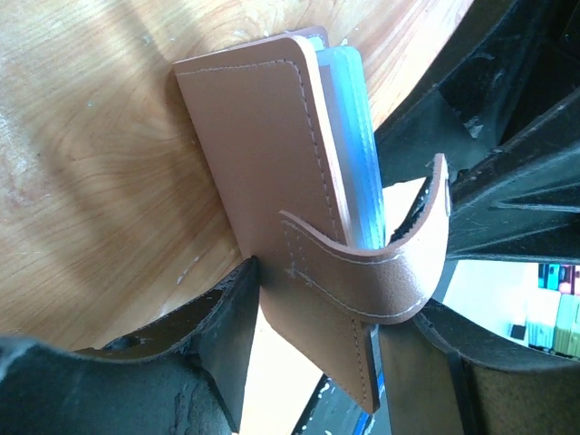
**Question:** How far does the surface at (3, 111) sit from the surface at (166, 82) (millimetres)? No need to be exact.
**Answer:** 48 millimetres.

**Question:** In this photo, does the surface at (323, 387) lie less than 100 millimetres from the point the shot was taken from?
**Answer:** No.

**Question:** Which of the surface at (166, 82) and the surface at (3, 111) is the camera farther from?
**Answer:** The surface at (166, 82).

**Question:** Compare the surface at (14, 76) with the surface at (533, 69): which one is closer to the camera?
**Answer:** The surface at (14, 76).

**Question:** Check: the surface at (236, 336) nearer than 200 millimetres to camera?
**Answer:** Yes.

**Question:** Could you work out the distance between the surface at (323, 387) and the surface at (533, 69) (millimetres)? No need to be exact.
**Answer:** 192 millimetres.

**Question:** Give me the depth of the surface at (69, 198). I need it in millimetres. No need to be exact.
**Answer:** 115 millimetres.

